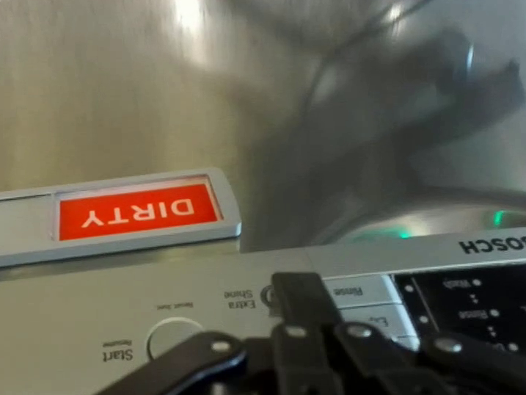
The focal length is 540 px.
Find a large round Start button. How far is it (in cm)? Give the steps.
Position in the image: (174, 328)
Edge pixels: (147, 346), (191, 320)
Apparent size = √((191 - 147)² + (346 - 320)²) = 51 px
True size ≈ 1.9 cm
Depth = focal length × true size / apparent size = 540 × 1.9 / 51 = 20.1 cm
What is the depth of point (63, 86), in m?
0.41
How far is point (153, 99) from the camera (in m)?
0.39
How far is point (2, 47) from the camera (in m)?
0.47
